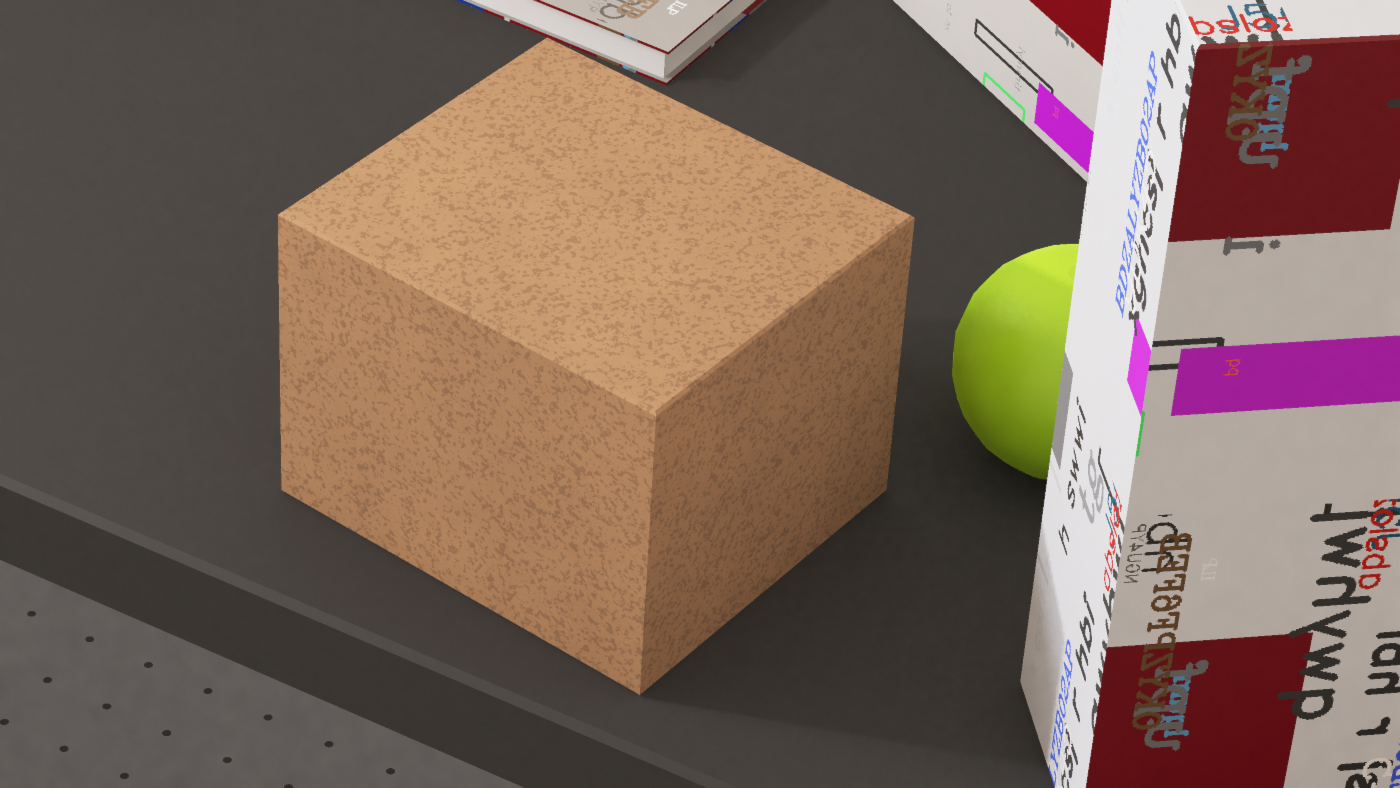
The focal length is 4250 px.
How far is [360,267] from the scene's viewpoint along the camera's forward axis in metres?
1.024

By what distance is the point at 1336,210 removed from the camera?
2.924 ft

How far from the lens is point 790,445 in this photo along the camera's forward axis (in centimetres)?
104.5

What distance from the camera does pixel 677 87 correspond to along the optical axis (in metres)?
1.241

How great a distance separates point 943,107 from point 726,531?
243 millimetres

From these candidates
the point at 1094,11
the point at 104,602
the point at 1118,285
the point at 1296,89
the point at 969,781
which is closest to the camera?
the point at 1296,89

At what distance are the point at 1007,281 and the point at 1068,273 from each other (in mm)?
16

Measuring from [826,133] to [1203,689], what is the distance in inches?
11.83

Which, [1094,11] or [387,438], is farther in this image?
[1094,11]

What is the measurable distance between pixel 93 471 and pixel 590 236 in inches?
6.06

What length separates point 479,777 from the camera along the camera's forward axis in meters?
1.954

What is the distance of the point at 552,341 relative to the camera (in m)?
1.000

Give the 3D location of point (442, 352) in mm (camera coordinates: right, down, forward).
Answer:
(-62, -10, 1020)

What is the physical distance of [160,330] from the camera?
1140 millimetres

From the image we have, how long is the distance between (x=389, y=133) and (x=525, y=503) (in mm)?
218

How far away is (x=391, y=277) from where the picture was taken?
1.019m

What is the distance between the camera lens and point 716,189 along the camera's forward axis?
3.448 feet

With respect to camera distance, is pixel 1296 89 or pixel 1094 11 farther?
pixel 1094 11

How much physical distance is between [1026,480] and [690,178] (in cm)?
12.9

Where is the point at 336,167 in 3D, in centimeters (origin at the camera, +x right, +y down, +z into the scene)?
(-10.3, -6.4, 120.1)

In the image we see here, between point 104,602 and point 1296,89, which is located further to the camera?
point 104,602

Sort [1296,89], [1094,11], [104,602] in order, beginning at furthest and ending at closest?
[1094,11] → [104,602] → [1296,89]

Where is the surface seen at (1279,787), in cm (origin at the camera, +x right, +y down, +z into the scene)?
(13.6, 9.3, 99.9)
